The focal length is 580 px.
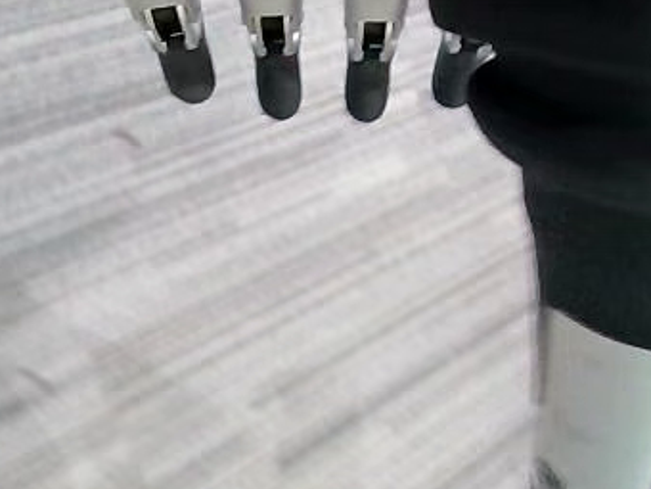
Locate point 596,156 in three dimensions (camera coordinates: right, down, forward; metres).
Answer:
(0.029, -0.009, 0.061)

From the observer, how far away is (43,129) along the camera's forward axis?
547mm

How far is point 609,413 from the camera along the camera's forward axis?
0.262 ft

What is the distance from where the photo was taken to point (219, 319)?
23.29 inches

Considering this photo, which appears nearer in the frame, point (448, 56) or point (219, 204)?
point (448, 56)

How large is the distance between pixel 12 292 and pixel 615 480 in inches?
21.48

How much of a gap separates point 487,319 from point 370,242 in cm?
18.9

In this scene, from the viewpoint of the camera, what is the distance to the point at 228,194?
1.984ft

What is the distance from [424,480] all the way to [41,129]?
0.554m

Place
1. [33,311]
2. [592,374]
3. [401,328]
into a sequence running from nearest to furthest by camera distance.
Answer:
1. [592,374]
2. [33,311]
3. [401,328]

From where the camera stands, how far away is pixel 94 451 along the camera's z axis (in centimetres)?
54.0

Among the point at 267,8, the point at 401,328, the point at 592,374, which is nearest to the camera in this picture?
the point at 592,374

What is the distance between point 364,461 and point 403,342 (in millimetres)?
140

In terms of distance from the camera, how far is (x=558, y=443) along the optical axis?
0.089m

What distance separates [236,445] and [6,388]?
219mm

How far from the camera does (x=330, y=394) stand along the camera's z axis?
24.94 inches

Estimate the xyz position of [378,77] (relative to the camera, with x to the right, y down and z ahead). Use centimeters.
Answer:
(1.7, -5.3, 18.4)

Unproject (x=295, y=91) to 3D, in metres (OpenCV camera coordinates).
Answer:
(-0.010, -0.052, 0.197)

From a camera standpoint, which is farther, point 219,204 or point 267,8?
point 219,204

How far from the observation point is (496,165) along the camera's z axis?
74.5 centimetres

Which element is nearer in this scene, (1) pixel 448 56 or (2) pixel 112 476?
(1) pixel 448 56

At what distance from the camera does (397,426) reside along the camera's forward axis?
664 mm

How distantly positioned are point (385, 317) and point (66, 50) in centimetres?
42.7
